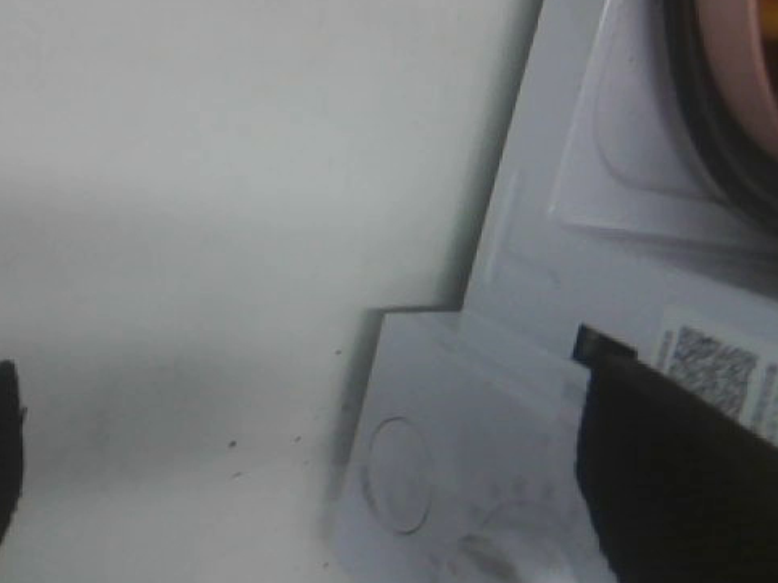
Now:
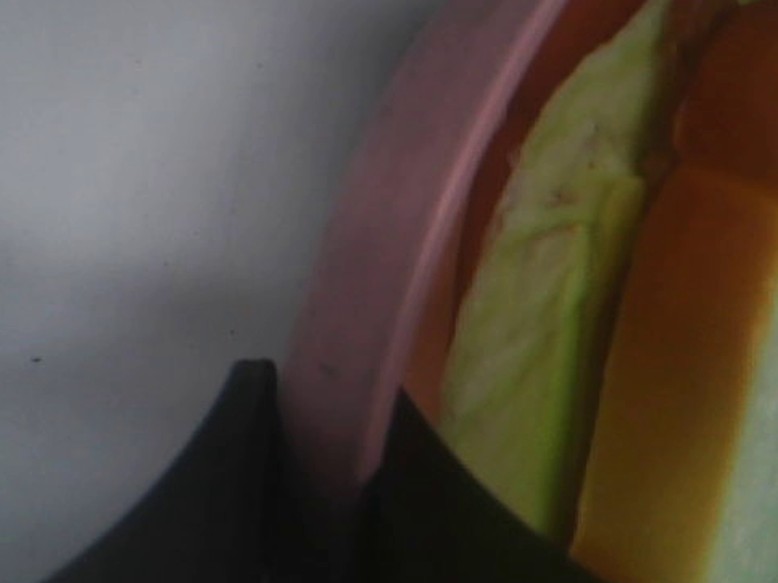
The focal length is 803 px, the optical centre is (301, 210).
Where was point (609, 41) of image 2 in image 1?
out of view
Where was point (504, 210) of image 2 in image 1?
out of view
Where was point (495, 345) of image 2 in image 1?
out of view
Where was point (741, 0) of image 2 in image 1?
out of view
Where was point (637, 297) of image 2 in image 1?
out of view
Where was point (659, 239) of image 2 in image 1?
out of view
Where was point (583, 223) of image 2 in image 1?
out of view
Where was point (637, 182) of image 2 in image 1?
out of view
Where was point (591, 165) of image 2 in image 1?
out of view
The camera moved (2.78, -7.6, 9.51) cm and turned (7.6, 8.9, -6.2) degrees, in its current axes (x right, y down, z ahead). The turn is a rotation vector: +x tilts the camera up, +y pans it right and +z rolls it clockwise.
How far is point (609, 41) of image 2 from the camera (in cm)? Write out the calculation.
Match in image 1: out of view, so can't triangulate
Depth by eye: about 11.7 cm
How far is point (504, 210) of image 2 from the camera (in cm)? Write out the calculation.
Match in image 1: out of view, so can't triangulate
Depth by eye: about 11.5 cm
